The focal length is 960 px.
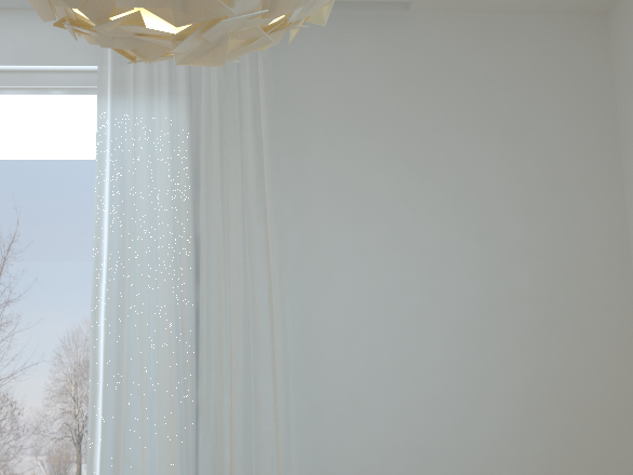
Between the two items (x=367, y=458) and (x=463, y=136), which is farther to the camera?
(x=463, y=136)

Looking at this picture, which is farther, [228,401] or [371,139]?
[371,139]

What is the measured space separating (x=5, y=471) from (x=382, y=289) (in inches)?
61.9

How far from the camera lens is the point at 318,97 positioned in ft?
12.6

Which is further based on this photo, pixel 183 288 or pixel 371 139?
pixel 371 139

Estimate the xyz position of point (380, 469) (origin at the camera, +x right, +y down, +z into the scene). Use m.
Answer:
(0.24, 0.87, 3.58)

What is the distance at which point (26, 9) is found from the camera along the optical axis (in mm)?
3784

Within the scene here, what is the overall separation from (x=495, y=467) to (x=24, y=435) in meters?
1.78

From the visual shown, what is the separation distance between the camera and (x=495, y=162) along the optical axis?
3871mm

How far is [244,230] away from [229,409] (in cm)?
68

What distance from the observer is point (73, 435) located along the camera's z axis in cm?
357

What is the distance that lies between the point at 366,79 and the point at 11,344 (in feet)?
5.72

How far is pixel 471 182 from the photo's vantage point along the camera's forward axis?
12.6ft

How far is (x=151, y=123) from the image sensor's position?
3672 millimetres

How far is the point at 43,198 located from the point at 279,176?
0.93m

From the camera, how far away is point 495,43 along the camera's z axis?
3.97 meters

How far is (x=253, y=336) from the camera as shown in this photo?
357 centimetres

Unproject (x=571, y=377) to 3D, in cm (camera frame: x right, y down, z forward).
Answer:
(99, 54, 373)

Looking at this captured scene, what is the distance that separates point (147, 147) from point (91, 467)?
121 cm

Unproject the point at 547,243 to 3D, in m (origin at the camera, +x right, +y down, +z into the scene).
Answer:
(0.92, 0.02, 3.83)

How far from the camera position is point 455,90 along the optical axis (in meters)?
3.91
